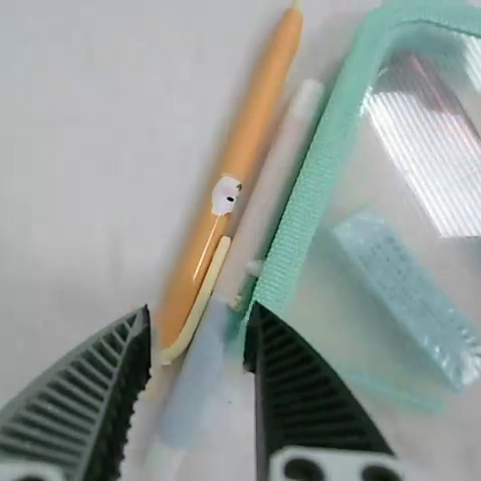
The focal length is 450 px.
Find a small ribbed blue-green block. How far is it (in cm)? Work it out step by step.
Position in the image: (408, 290)
Opposite edges: (346, 219), (476, 378)
Size in pixels = sqrt((476 - 346)**2 + (378 - 219)**2) = 205 px
Real size ~ 6.7 cm
Depth = focal length * real size / size in pixels = 450 * 6.7 / 205 = 14.7 cm
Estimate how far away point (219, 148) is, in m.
0.173
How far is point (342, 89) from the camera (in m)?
0.158
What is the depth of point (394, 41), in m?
0.164
